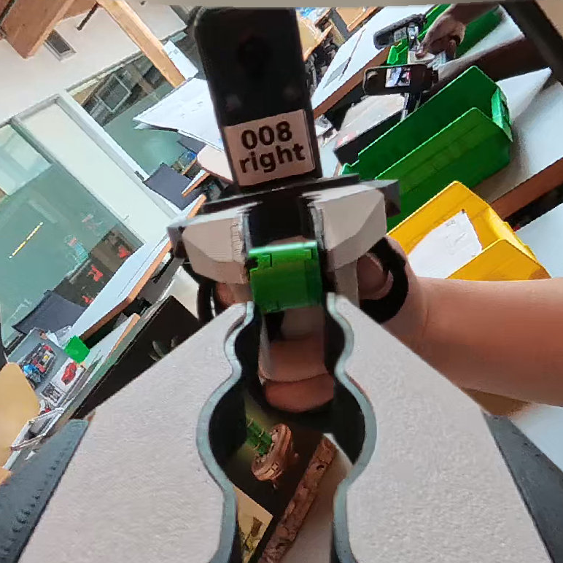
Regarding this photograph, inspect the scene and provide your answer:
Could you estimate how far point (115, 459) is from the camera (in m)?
0.085

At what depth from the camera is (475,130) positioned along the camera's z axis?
86.2 centimetres

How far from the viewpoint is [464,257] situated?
630 mm

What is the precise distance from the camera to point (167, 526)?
0.241 ft

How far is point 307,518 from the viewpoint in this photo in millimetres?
606

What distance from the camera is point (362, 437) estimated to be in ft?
0.304

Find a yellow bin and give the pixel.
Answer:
(467, 240)

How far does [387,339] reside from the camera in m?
0.114

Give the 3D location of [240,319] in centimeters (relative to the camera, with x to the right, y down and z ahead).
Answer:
(-0.8, 0.9, 12.2)

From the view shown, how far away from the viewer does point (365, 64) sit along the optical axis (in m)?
1.981
